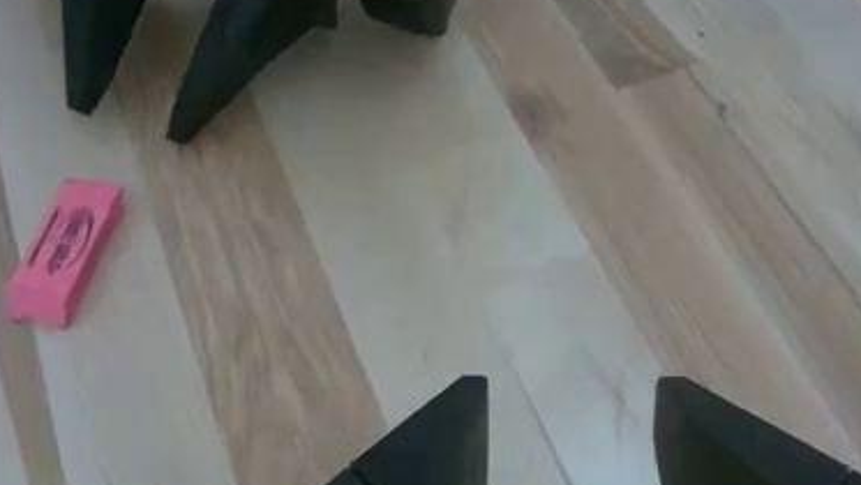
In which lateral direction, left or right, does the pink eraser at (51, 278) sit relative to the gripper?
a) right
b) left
b) left
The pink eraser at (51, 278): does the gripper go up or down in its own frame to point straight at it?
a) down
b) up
a) down
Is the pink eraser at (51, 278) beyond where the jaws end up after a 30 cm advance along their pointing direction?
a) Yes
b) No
b) No
